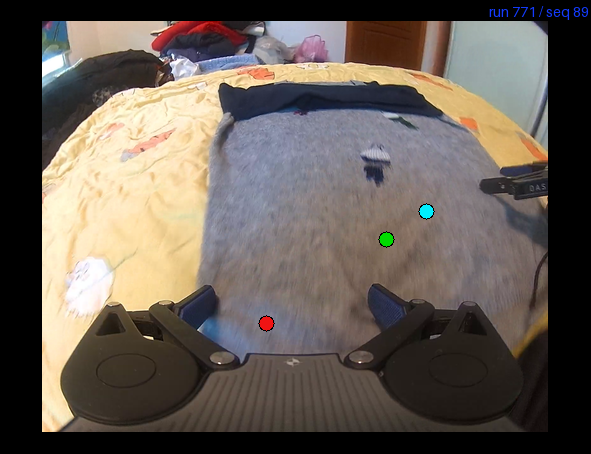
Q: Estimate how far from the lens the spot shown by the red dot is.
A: 132 mm
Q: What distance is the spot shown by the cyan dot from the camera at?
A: 191 mm
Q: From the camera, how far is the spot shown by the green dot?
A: 173 mm
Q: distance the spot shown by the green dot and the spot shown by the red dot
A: 108 mm
